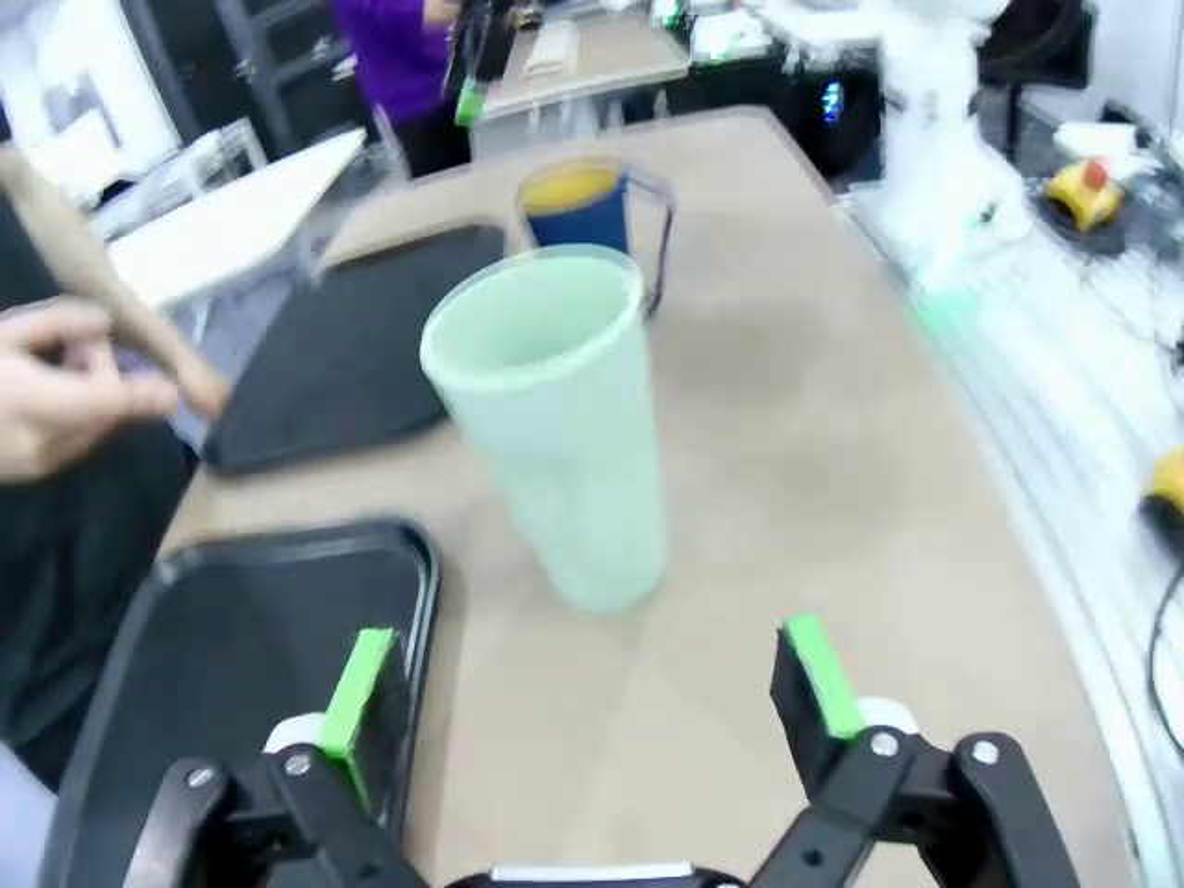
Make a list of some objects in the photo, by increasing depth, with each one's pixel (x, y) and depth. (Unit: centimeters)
light green cup: [539, 359]; 31.1 cm
black tray: [224, 642]; 37.2 cm
white table: [816, 457]; 37.6 cm
blue mug: [568, 202]; 48.9 cm
black tray: [337, 370]; 57.0 cm
white table: [245, 224]; 106.3 cm
white table: [618, 50]; 178.6 cm

